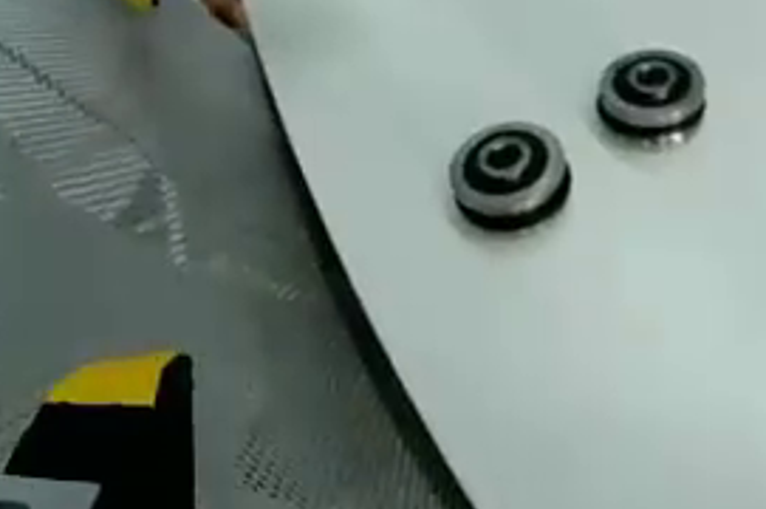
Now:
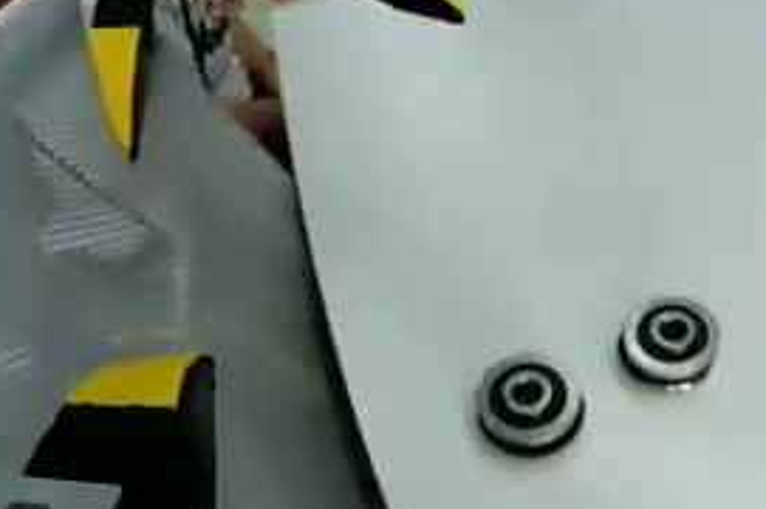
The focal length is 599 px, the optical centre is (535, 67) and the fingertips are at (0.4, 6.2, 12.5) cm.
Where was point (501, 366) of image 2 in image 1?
[475, 138]
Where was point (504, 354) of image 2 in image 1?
[477, 129]
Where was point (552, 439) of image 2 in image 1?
[536, 205]
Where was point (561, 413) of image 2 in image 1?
[543, 175]
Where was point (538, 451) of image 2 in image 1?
[522, 220]
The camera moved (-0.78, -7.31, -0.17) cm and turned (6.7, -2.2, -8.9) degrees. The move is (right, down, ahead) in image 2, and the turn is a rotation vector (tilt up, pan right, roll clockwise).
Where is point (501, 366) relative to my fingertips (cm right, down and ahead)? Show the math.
In image 1: (475, 138)
Lens distortion: too large to triangulate
Depth by eye: about 22.3 cm
Right of the camera: about -1.4 cm
Down from the camera: about 12.2 cm
Offset = (right, down, depth) - fingertips = (-1.4, 12.2, 22.3) - (0.4, 6.2, 12.5) = (-1.8, 6.0, 9.8) cm
Between the fingers? no
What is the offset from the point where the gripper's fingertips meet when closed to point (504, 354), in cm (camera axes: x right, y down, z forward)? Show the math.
In image 1: (477, 129)
Lens distortion: too large to triangulate
Depth by eye: about 24.6 cm
Right of the camera: about -1.4 cm
Down from the camera: about 12.8 cm
Offset = (right, down, depth) - fingertips = (-1.4, 12.8, 24.6) - (0.4, 6.2, 12.5) = (-1.8, 6.6, 12.1) cm
Between the fingers? no
